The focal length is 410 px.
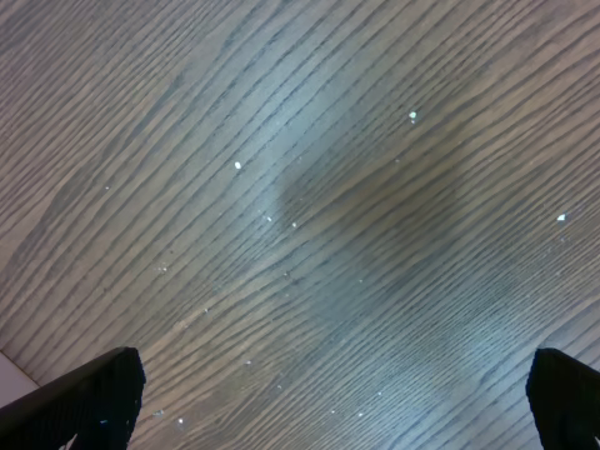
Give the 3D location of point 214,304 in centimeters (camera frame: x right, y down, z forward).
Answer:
(-5.9, 5.5, 28.6)

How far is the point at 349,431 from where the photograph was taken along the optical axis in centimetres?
29.5

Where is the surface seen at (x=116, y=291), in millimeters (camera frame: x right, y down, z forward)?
(-127, 46, 291)

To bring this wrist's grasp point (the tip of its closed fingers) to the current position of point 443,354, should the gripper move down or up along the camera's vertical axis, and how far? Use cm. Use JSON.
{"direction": "down", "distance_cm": 5.6}

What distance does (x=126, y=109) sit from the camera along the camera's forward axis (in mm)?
266

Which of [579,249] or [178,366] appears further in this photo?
[178,366]

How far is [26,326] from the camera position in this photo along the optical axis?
0.992 ft

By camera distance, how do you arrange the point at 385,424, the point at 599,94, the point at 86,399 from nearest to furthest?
the point at 86,399
the point at 599,94
the point at 385,424

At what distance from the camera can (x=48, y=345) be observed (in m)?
0.30

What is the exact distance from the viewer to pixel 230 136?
26.3 centimetres

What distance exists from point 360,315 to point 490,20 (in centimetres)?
20.4

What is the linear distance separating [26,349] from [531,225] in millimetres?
364

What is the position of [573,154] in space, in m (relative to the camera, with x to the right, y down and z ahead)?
(0.174, -0.045, 0.244)

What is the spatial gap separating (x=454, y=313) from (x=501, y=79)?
155 mm

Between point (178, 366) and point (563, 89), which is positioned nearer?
point (563, 89)

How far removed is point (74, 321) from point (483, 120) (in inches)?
12.20

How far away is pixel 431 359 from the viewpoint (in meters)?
0.28

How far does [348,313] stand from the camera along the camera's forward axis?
278 mm

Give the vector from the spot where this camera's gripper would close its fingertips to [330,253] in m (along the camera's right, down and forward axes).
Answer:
(0.014, -0.016, 0.176)

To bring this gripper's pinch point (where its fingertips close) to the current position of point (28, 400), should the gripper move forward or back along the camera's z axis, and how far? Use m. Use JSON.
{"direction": "back", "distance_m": 0.023}

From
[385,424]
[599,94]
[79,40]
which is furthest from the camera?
[385,424]

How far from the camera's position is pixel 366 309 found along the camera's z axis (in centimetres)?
27.6

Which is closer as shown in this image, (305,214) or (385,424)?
(305,214)

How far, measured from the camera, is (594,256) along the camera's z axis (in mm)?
255

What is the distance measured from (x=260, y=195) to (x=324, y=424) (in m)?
0.17

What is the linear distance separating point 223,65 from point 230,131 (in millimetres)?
41

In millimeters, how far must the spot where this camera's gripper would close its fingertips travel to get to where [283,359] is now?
204
